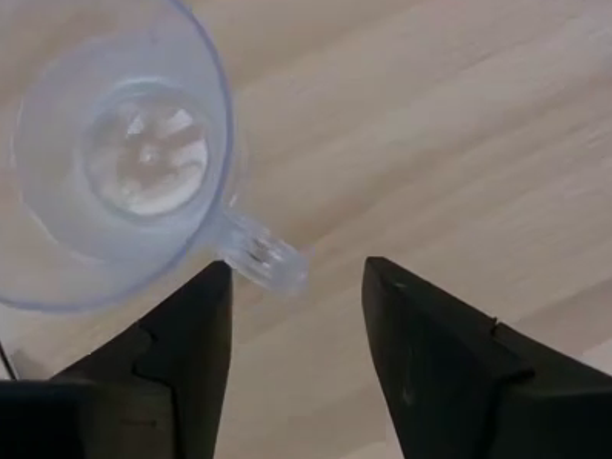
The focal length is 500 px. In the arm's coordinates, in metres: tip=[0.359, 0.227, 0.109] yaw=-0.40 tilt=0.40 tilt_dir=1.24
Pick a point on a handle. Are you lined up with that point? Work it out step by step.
Handle: pixel (263, 258)
Going straight down, the gripper lands at: (277, 257)
Gap right in the image ≈ -0.005 m
Gap up in the image ≈ -0.001 m
Image right, in the arm's axes = (cos(yaw), sin(yaw)) = (cos(-0.40), sin(-0.40)) = (0.921, -0.389)
Image up, in the arm's axes = (-sin(yaw), cos(yaw)) = (0.389, 0.921)
Move = gap right × image right + gap up × image up = -0.005 × (0.921, -0.389) + (-0.001) × (0.389, 0.921) = (-0.005, 0.001) m
New position = tip + move = (0.359, 0.227) + (-0.005, 0.001) = (0.354, 0.228) m
Distance to move = √((-0.005)² + 0.001²) = 0.005 m
Lined up (within 0.02 m)? 0.005 < 0.02, so yes
